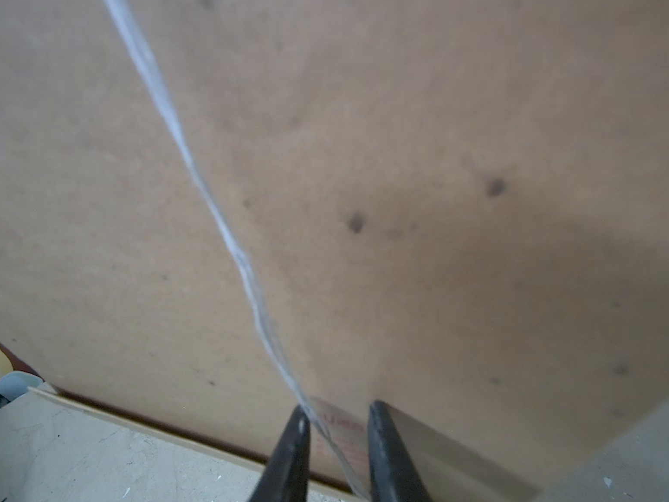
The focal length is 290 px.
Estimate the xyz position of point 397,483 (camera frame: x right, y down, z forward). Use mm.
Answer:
(14, 47, 63)

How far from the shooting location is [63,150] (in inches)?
2.69

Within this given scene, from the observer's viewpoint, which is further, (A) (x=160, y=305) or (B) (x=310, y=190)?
(A) (x=160, y=305)

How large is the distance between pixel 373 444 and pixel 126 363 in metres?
0.132

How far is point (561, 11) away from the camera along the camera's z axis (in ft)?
0.113

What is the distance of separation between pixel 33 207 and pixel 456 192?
0.114 metres

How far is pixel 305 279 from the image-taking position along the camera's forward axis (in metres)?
0.071

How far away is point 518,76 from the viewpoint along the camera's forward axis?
1.51 inches

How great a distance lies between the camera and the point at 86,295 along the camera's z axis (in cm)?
11.2

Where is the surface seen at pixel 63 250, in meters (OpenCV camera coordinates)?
(-0.089, 0.000, 0.096)

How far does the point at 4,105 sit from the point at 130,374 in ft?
0.436

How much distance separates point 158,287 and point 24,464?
487 millimetres

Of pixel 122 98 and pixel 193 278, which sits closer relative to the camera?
pixel 122 98

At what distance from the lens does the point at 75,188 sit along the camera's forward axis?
7.5cm

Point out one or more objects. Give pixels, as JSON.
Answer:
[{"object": "white string", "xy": [211, 204]}]

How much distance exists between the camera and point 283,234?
0.064 metres

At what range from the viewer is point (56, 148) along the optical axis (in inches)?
2.70

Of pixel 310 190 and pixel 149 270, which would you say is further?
pixel 149 270
